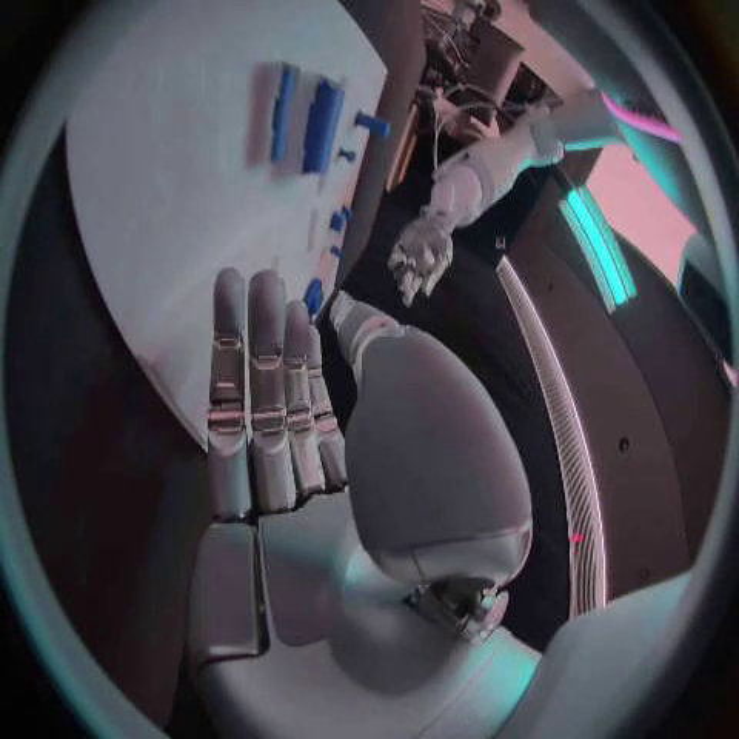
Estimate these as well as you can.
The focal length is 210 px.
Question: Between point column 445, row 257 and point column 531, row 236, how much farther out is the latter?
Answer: Roughly 1.73 meters.

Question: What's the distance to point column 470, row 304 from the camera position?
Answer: Roughly 1.72 meters.

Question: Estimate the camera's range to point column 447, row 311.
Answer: Roughly 1.48 meters.

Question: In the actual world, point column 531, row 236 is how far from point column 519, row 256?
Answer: Roughly 0.33 meters.

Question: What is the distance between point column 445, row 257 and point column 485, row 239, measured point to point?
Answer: Roughly 3.17 meters.

